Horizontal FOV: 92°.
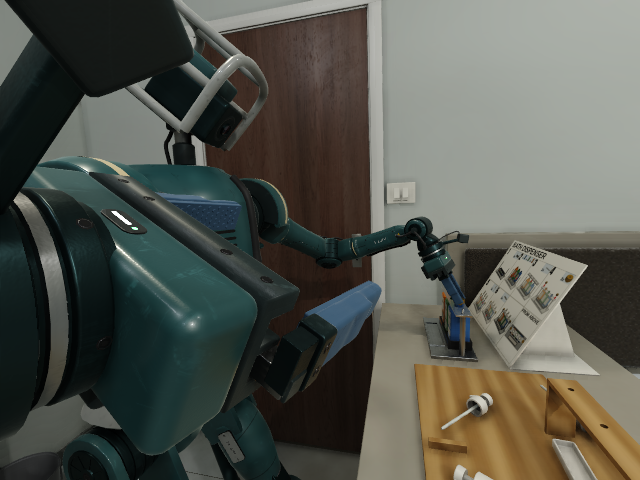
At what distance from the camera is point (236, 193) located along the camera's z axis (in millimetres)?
530

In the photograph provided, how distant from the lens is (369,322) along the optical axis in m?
1.418

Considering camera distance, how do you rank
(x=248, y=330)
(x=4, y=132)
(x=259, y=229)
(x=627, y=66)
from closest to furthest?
(x=4, y=132) → (x=248, y=330) → (x=259, y=229) → (x=627, y=66)

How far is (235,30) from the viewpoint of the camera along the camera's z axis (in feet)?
4.545

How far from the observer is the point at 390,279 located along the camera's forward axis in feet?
4.485

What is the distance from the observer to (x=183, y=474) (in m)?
0.560

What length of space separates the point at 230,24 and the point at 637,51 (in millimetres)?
1542

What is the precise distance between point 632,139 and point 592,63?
30.3 centimetres

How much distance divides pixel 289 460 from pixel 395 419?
1.168 metres

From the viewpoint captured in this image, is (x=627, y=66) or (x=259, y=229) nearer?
(x=259, y=229)

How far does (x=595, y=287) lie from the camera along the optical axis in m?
1.093

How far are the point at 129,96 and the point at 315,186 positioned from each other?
106.2cm

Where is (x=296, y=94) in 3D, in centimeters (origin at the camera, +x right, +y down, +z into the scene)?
(-10.3, -63.6, 136.0)

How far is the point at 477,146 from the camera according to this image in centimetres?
121.7

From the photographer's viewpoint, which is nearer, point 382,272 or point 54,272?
point 54,272

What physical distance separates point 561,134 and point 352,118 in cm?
78.1

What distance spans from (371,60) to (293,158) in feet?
1.660

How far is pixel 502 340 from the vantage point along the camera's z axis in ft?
2.807

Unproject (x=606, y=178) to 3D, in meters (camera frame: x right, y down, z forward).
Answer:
(1.041, -0.223, 1.131)

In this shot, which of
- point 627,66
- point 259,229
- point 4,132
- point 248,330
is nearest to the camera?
point 4,132

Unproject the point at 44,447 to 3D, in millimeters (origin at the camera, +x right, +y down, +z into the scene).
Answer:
(-1285, 968, 1451)

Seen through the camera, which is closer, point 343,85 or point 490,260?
point 490,260

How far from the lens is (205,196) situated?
48.5 cm
